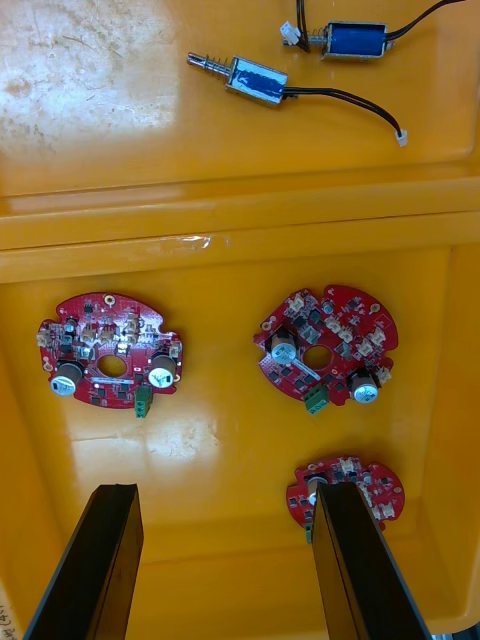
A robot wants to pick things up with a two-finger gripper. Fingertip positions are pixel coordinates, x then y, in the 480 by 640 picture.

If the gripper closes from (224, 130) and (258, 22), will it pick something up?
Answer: Yes

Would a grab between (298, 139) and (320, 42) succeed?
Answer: No

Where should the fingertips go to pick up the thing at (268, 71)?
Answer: [[267, 128], [291, 56]]

